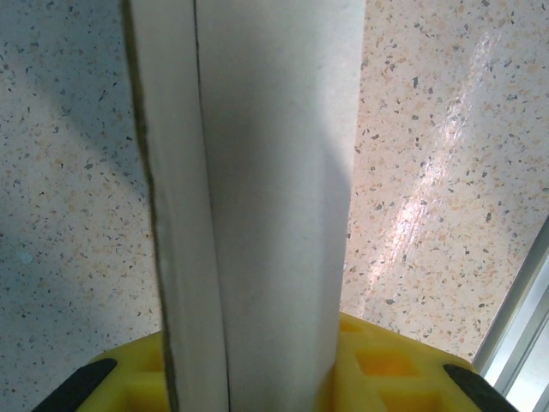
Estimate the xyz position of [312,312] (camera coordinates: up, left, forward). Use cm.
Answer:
(-1.9, -0.7, 5.9)

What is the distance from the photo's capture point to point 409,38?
0.169 metres

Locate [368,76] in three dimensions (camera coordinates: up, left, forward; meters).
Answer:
(0.067, -0.049, 0.173)

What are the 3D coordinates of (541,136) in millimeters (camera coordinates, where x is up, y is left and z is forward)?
(37, -142, 175)

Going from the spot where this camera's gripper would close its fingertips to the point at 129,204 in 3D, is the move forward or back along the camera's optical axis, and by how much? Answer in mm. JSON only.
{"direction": "forward", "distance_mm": 100}

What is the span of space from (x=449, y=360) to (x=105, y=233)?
190mm

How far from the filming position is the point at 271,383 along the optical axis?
0.062 m

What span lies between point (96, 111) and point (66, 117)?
18 mm

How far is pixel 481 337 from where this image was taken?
0.658 ft

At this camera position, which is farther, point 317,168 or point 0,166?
point 0,166

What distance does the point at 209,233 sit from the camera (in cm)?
5.2

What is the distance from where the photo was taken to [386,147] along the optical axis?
0.591 feet

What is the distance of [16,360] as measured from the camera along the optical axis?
21.8 centimetres

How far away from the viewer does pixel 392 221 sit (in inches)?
7.42

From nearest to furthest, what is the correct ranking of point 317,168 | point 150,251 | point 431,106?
1. point 317,168
2. point 431,106
3. point 150,251

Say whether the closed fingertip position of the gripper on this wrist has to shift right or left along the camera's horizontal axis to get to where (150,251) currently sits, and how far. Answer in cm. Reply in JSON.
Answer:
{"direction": "left", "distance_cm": 7.5}

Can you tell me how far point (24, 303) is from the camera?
0.209 meters

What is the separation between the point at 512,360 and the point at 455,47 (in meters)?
0.184

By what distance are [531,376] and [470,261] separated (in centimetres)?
8.6

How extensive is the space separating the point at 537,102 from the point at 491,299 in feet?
0.368

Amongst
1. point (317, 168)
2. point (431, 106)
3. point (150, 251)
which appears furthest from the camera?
point (150, 251)

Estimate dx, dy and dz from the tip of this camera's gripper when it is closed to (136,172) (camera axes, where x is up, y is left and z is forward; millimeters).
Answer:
(53, 79, 96)

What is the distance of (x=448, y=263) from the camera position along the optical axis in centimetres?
19.2

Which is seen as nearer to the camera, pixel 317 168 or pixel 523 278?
pixel 317 168

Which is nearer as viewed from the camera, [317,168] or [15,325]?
[317,168]

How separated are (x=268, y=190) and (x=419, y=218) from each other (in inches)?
6.23

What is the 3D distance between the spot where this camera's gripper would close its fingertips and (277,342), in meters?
0.036
